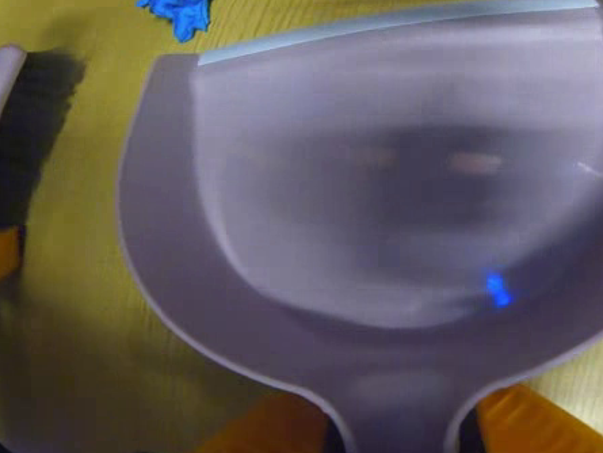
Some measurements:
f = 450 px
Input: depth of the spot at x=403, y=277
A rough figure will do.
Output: 14 cm
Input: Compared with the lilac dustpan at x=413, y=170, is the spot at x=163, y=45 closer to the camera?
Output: nope
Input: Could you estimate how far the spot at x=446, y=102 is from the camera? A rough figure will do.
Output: 14 cm
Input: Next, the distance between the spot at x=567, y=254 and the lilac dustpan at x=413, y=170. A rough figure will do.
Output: 6 cm
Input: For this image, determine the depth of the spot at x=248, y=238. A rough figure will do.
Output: 17 cm
